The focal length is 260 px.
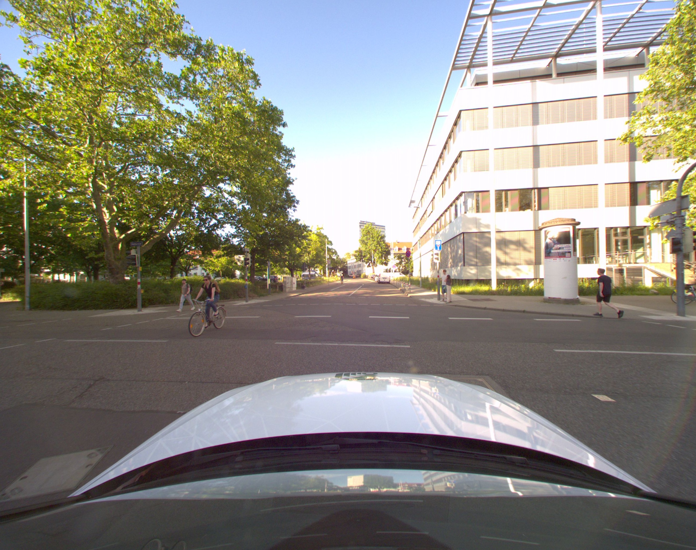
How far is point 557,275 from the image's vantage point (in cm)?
1282

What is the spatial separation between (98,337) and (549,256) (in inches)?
716

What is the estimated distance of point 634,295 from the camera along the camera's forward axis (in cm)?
1426

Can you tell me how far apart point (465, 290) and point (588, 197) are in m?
15.5

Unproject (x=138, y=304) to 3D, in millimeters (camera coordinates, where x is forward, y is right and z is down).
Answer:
(13298, -10950, 1569)

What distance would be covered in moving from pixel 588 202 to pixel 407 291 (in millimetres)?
17340

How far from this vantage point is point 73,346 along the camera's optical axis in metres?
6.47

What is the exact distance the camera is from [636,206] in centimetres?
2198

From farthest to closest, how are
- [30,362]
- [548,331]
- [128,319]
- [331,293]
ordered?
1. [331,293]
2. [128,319]
3. [548,331]
4. [30,362]

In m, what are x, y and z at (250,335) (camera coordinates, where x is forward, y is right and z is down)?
(6.95, -2.73, 1.65)

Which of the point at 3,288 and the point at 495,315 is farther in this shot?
the point at 3,288

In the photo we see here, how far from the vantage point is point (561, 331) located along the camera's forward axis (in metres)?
6.82

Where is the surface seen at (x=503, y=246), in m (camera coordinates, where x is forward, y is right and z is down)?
(23.47, 13.54, -2.42)

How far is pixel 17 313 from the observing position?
14.8 metres

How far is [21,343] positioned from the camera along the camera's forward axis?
702 centimetres

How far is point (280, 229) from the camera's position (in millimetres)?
24521

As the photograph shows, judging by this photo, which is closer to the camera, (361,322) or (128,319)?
(361,322)

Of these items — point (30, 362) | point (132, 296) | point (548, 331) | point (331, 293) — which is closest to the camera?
point (30, 362)

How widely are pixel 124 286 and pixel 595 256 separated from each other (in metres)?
37.2

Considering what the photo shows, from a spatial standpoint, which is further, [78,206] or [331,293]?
[331,293]

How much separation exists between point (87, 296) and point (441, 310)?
18326 mm

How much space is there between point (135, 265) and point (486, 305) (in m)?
17.3

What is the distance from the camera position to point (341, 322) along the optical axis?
847 cm
